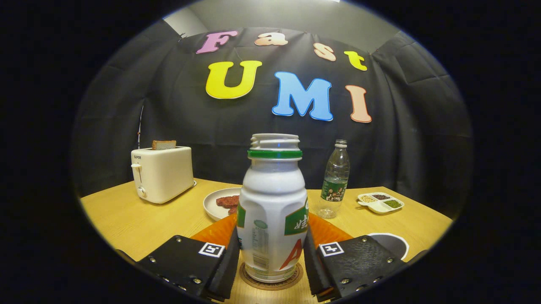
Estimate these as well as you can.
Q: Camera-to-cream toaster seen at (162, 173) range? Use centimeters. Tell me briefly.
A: 26.8 cm or so.
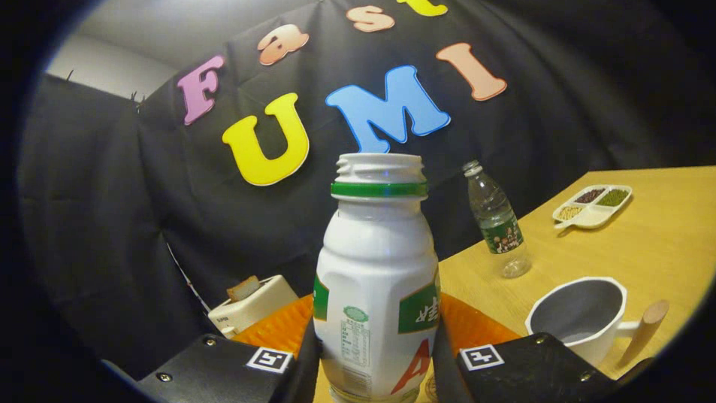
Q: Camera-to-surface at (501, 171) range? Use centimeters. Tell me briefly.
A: 72.5 cm or so.
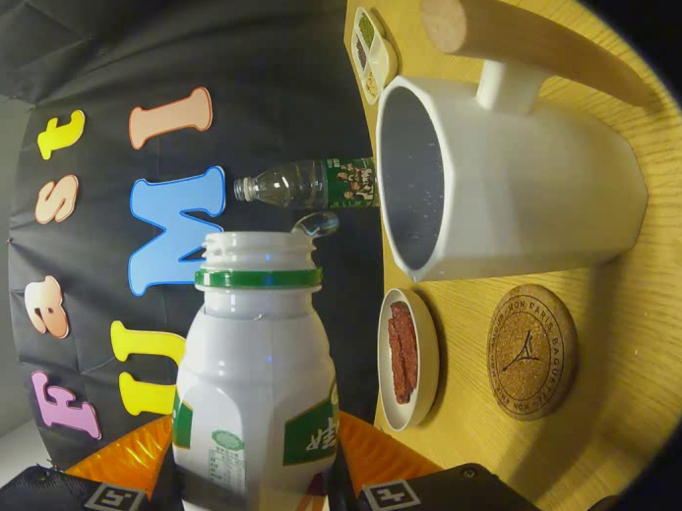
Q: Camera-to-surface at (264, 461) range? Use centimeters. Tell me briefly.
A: 7.2 cm or so.
